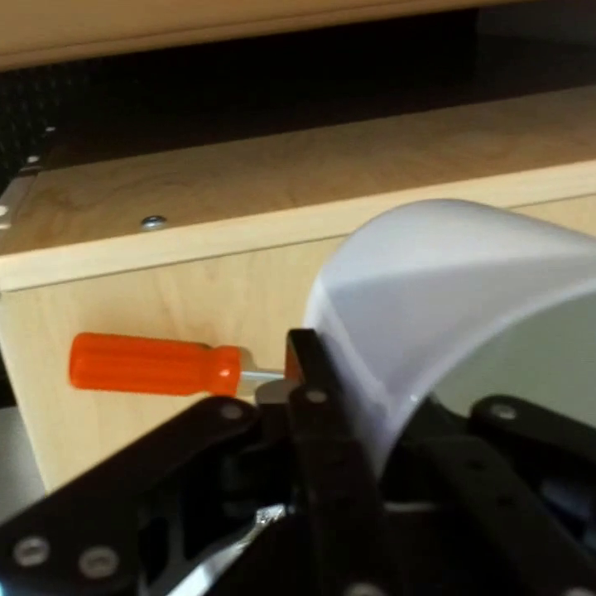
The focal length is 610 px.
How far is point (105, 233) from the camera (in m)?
0.30
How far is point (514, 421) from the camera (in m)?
0.12
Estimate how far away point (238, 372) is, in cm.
31.7
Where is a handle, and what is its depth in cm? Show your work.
Location: (119, 362)
Edges: (69, 359), (240, 372)
Size in pixels = sqrt((240 - 69)**2 + (372 - 359)**2) = 171 px
Actual size ~ 8.7 cm
Distance = focal length * actual size / size in pixels = 610 * 8.7 / 171 = 31.0 cm
